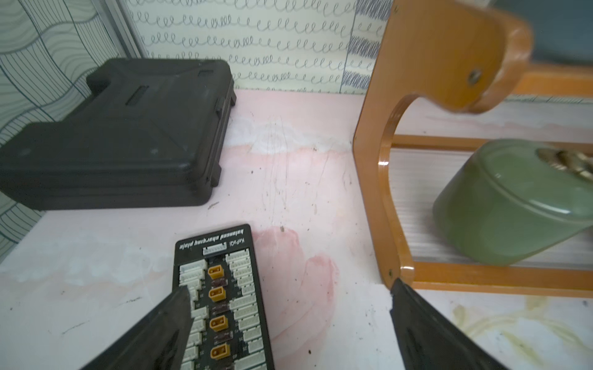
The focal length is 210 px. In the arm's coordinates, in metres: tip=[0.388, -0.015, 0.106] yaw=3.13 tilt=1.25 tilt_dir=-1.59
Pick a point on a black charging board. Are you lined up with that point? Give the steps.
Black charging board: at (221, 288)
Where the gripper would land if it went straight down: (290, 338)
Offset right in the picture ≈ -0.052 m
Offset up in the picture ≈ 0.026 m
Picture right, in the arm's axes = (cos(yaw), sin(yaw)) = (cos(3.13), sin(3.13)) = (-1.000, 0.012)
Picture up, in the arm's axes = (-sin(yaw), cos(yaw)) = (-0.012, -1.000)
Move = offset right · picture right + offset up · picture up = -0.052 · (-1.000, 0.012) + 0.026 · (-0.012, -1.000) = (0.052, -0.027) m
Goal = tip + move = (0.388, -0.015) + (0.052, -0.027) = (0.440, -0.042) m
Distance to move = √(0.052² + (-0.027)²) = 0.059 m
Lined up (within 0.02 m)? 0.059 ≥ 0.02, so no
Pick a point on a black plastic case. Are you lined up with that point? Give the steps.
Black plastic case: at (128, 128)
Where the gripper would land if it went straight down: (290, 338)
Offset right in the picture ≈ -0.165 m
Offset up in the picture ≈ 0.154 m
Picture right, in the arm's axes = (cos(yaw), sin(yaw)) = (cos(3.13), sin(3.13)) = (-1.000, 0.012)
Picture up, in the arm's axes = (-sin(yaw), cos(yaw)) = (-0.012, -1.000)
Move = offset right · picture right + offset up · picture up = -0.165 · (-1.000, 0.012) + 0.154 · (-0.012, -1.000) = (0.163, -0.156) m
Goal = tip + move = (0.388, -0.015) + (0.163, -0.156) = (0.551, -0.171) m
Distance to move = √(0.163² + (-0.156)²) = 0.226 m
Lined up (within 0.02 m)? 0.226 ≥ 0.02, so no
